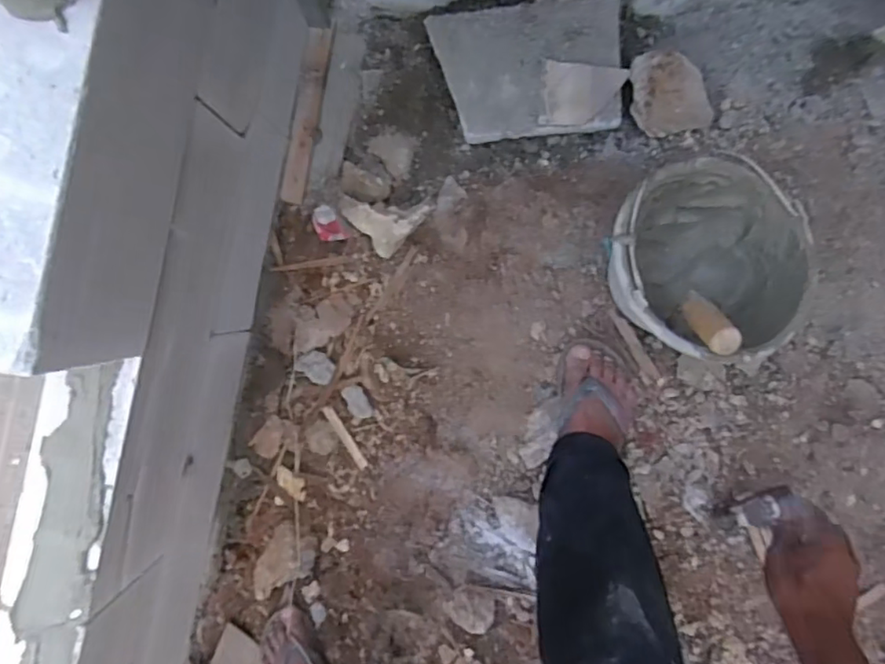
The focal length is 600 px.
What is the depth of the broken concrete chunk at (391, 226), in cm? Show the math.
Edge pixels: (338, 203), (430, 212)
Actual size ≈ 16.5 cm
Apparent size = sqrt((430 - 338)^2 + (212 - 203)^2) = 92 px
Depth = focal length * actual size / apparent size = 600 * 16.5 / 92 = 107.6 cm
